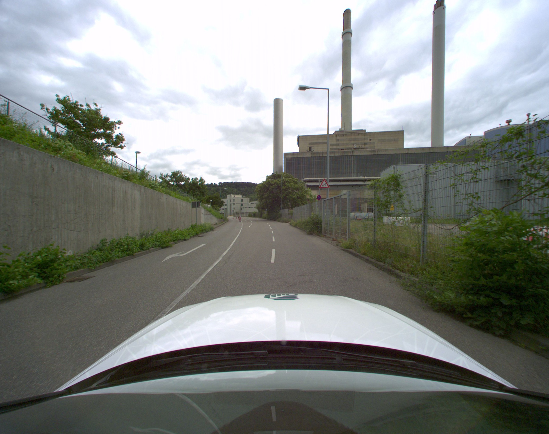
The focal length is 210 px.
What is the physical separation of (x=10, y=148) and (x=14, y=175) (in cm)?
68

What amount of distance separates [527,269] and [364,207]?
5.63m

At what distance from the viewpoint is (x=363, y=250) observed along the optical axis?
748 centimetres

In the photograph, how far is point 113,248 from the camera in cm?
763

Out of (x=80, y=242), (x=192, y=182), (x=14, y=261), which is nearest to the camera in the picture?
(x=14, y=261)

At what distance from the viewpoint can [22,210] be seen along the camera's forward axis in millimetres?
5597

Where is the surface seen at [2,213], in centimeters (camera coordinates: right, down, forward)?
(-699, -6, 521)

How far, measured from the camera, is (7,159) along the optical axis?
17.3 feet

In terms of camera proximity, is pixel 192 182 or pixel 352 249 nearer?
pixel 352 249

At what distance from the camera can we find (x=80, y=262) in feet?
19.9

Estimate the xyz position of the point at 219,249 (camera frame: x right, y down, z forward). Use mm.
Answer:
(-2763, 1566, 9667)

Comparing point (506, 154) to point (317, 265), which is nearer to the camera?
point (506, 154)

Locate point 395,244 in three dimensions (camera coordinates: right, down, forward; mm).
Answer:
(3529, 856, 6206)

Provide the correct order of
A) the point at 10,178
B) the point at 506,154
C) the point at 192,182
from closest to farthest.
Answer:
the point at 506,154 → the point at 10,178 → the point at 192,182

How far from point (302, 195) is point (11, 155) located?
47340 mm

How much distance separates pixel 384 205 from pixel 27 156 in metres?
10.6

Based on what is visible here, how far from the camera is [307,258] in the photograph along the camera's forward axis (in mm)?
7370

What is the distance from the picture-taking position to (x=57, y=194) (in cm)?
658

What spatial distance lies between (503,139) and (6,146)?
10.8 metres

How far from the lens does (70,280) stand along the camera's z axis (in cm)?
523

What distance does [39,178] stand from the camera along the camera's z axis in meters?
6.06

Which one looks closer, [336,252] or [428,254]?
[428,254]

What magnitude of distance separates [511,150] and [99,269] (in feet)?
33.1
